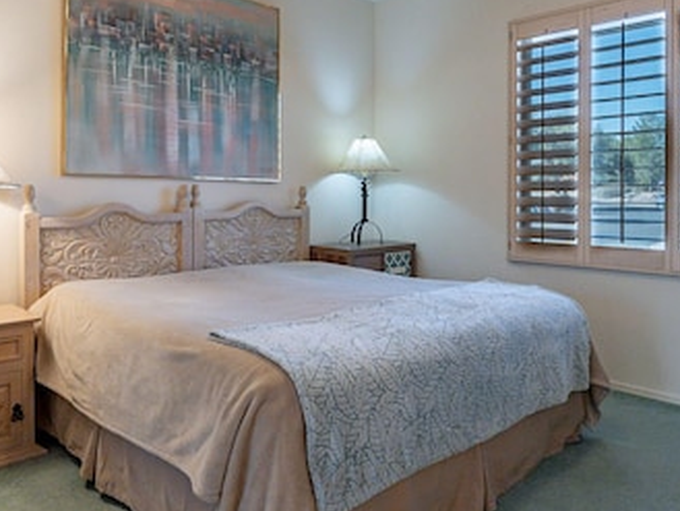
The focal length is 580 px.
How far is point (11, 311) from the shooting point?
103 inches

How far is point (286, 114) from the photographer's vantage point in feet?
13.5

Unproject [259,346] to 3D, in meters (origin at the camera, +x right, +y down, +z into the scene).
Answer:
(-0.25, 0.27, 1.75)

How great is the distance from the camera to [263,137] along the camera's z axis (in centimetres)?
394

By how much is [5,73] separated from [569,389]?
10.1ft

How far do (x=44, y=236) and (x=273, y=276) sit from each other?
4.11ft

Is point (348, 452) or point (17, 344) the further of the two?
point (17, 344)

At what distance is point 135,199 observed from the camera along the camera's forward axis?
3299 mm

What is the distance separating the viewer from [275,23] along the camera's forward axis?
12.9ft

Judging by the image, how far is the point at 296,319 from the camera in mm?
2252

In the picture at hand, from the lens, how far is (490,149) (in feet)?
13.7

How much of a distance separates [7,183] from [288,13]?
249 cm

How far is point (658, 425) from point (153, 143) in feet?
10.2

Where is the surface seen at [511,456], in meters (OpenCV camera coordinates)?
(0.67, 0.79, 2.53)

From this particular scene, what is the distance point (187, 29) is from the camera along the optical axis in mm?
3406

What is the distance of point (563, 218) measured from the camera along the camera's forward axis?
3.86 m

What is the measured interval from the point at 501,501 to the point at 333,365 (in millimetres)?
1121

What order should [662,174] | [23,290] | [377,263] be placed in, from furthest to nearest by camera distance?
[377,263]
[662,174]
[23,290]

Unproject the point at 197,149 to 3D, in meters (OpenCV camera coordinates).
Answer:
(-0.92, -0.68, 3.55)

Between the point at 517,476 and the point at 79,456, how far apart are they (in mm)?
1848

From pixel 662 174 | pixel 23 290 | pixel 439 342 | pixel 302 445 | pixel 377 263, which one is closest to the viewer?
pixel 302 445

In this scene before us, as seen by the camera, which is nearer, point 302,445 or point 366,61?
point 302,445
